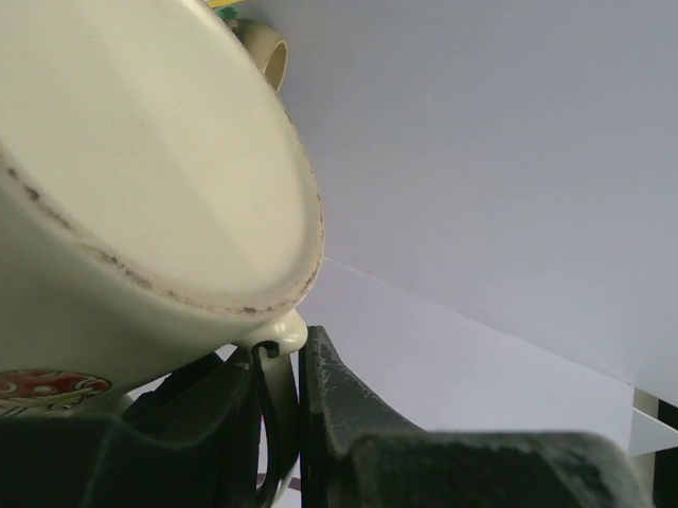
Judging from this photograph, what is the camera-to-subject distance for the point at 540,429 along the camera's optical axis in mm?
888

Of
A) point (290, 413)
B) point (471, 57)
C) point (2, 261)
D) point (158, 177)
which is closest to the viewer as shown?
point (2, 261)

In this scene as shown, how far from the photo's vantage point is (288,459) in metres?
0.112

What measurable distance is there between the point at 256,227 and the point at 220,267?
0.021 m

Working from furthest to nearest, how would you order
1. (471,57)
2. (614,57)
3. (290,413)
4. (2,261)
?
(471,57)
(614,57)
(290,413)
(2,261)

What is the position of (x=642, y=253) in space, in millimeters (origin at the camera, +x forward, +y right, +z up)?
(639, 414, 1)

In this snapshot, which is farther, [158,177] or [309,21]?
[309,21]

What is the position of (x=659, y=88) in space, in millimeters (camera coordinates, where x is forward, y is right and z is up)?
(459, 313, 162)

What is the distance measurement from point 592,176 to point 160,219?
23.61 inches

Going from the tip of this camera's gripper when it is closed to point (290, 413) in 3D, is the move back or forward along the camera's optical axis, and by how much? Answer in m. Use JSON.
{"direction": "back", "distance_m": 0.034}

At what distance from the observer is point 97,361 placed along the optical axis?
0.284 ft

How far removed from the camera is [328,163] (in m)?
0.730

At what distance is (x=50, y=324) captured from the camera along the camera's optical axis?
7.7 cm

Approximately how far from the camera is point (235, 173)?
0.114 meters

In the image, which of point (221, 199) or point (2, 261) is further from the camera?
point (221, 199)

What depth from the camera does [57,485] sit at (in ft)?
0.098

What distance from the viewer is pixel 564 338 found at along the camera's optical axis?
35.13 inches

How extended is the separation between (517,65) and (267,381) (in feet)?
1.614

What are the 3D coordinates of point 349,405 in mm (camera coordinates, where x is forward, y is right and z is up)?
(85, 2, -28)

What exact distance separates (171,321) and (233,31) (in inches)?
20.13

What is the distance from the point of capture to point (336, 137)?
677mm

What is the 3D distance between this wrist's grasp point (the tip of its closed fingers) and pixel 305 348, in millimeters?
29

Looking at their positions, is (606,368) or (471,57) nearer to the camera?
(471,57)

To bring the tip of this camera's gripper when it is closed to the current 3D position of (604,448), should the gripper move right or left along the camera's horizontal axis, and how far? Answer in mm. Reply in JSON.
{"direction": "right", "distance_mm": 35}

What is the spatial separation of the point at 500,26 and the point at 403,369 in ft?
2.087

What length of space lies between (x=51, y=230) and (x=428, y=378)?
0.901 meters

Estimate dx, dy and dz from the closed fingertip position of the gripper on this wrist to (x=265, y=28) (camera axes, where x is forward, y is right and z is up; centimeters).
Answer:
(37.6, -7.0, 28.8)
